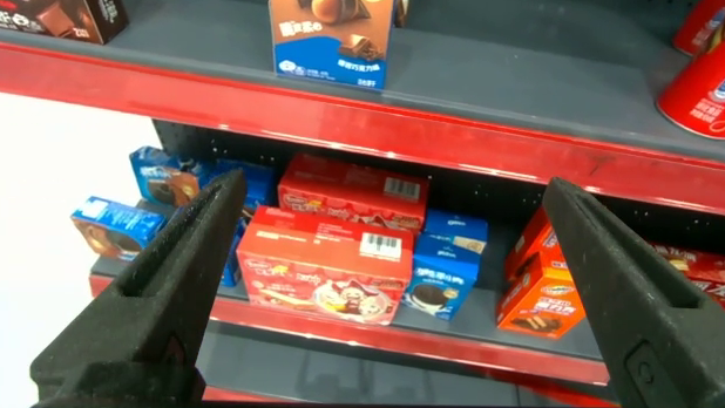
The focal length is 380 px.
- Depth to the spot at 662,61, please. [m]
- Roughly 0.402 meters from the viewpoint.
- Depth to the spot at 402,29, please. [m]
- Roughly 0.390 meters from the viewpoint.
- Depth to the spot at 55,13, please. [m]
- Roughly 0.318 meters from the viewpoint.
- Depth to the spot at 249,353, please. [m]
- Roughly 0.889 meters from the viewpoint.
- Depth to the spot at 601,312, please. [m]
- Roughly 0.095 meters from the viewpoint.
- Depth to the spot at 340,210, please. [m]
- Roughly 0.598 meters from the viewpoint.
